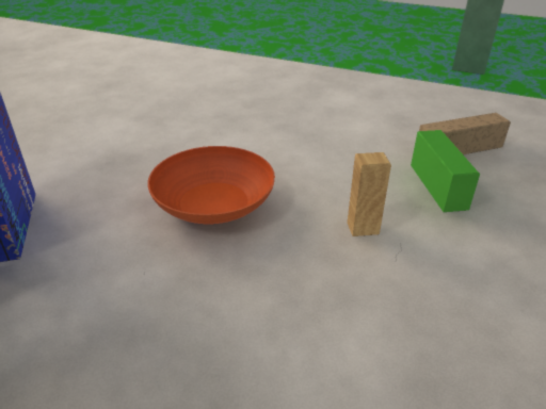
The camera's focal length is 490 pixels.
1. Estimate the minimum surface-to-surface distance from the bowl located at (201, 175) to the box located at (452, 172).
~107 millimeters
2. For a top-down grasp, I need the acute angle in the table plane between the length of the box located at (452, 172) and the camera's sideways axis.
~82°
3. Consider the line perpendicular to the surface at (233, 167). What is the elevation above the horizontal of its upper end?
~47°
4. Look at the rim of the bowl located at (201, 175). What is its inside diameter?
~79 millimeters
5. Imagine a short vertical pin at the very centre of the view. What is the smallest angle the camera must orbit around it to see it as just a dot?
~54°
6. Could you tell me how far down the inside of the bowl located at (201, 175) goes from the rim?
~19 millimeters
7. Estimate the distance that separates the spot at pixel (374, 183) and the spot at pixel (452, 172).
~61 millimeters
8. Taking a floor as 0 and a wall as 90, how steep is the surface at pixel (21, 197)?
~90°
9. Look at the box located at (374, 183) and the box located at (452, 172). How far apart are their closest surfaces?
~48 millimeters
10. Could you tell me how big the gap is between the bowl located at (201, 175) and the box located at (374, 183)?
~48 millimeters
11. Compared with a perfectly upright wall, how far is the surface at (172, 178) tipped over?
~45°
